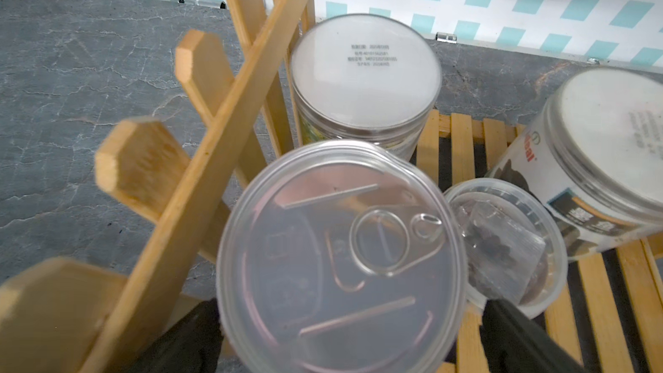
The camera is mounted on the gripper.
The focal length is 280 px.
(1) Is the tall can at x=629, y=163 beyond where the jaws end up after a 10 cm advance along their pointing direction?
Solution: no
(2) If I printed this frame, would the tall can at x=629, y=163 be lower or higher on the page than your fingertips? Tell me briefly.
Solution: The tall can at x=629, y=163 is higher in the frame.
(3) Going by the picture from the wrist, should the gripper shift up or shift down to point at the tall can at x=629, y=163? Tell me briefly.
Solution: Up, in its own frame.
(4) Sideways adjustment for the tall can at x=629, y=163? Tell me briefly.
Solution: Roughly 13.4 cm to the right.
